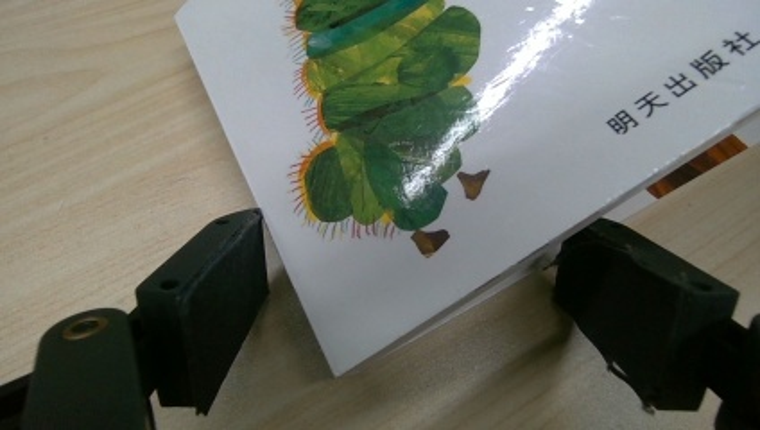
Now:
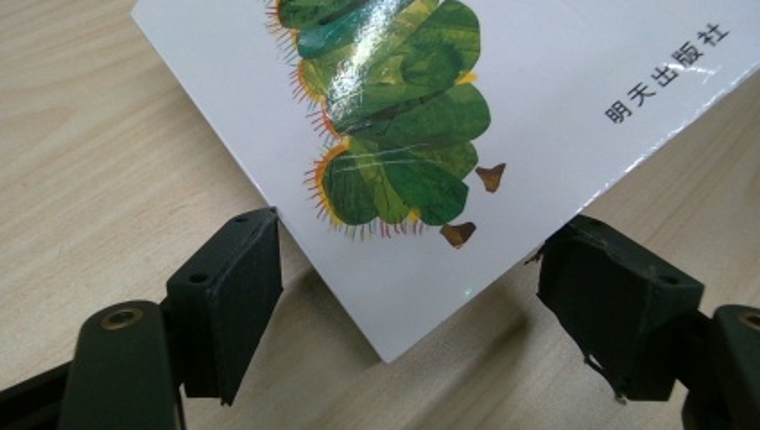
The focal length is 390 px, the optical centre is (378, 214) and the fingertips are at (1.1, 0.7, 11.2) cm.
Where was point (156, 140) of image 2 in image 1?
[172, 111]
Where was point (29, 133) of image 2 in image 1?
[61, 90]
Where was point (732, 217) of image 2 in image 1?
out of view
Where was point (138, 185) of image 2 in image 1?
[147, 152]
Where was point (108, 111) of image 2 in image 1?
[134, 78]
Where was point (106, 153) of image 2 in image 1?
[124, 117]
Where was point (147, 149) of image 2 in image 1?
[162, 118]
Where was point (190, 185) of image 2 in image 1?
[195, 158]
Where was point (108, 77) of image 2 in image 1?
[141, 46]
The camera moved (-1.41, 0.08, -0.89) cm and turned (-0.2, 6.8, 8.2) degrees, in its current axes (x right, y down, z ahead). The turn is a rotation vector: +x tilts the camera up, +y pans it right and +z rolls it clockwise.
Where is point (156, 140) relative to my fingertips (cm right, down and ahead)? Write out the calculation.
In image 1: (172, 111)
Lens distortion: small
Without the rotation = (172, 111) rotated by (0.2, -6.8, -8.2) degrees = (94, 138)
Parallax in x = 94 − 156 = -62 px
Pixels from centre = 94 − 378 = -284 px
Depth = (focal length × move right − pixels from centre × move ahead) ÷ parallax = (390 × (-1.41) − (-284) × (-0.89)) ÷ (-62) = (-549.9 − 252.76) ÷ (-62) = -802.66 ÷ (-62) = 12.9 cm
Right of the camera = (x − centre x) × depth ÷ focal length = (156 − 378) × 12.9 ÷ 390 = -7.3 cm
Down from the camera = (y − centre y) × depth ÷ focal length = (140 − 214) × 12.9 ÷ 390 = -2.4 cm
Offset = (right, down, depth) − fingertips = (-7.3, -2.4, 12.9) − (1.1, 0.7, 11.2) = (-8.4, -3.1, 1.7) cm
Would closing now pinch that exact spot? no
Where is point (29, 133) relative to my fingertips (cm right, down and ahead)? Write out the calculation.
In image 1: (61, 90)
Lens distortion: small
Without the rotation = (61, 90) rotated by (0.2, -6.8, -8.2) degrees = (-42, 129)
Parallax in x = -42 − 29 = -71 px
Pixels from centre = -42 − 378 = -420 px
Depth = (focal length × move right − pixels from centre × move ahead) ÷ parallax = (390 × (-1.41) − (-420) × (-0.89)) ÷ (-71) = (-549.9 − 373.8) ÷ (-71) = -923.7 ÷ (-71) = 13.0 cm
Right of the camera ≈ -11.8 cm
Down from the camera ≈ -2.7 cm
Offset = (right, down, depth) − fingertips = (-11.8, -2.7, 13.0) − (1.1, 0.7, 11.2) = (-12.9, -3.4, 1.8) cm
Would closing now pinch that exact spot? no
